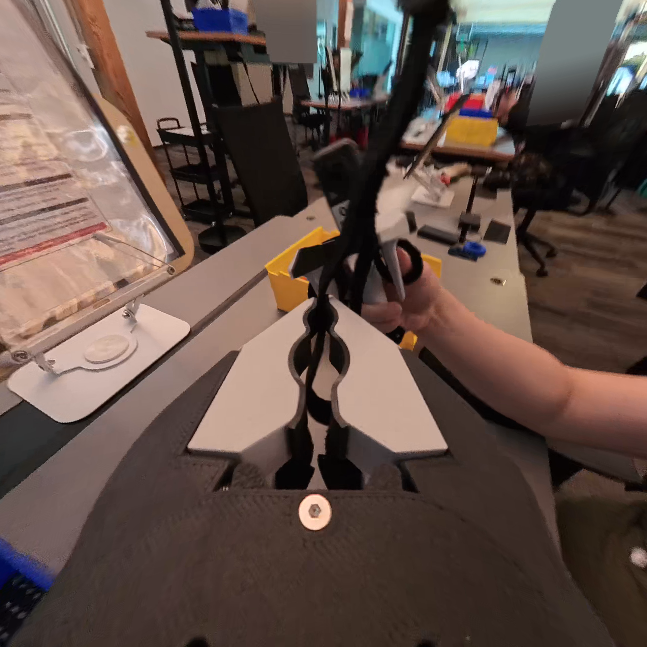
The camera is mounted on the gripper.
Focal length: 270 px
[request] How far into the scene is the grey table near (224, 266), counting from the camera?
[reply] Maybe 67.9 cm.
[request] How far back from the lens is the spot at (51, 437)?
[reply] Close to 35.4 cm.
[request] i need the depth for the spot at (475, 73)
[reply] Its depth is about 433.8 cm.
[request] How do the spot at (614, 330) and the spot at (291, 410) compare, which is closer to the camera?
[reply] The spot at (291, 410) is nearer.
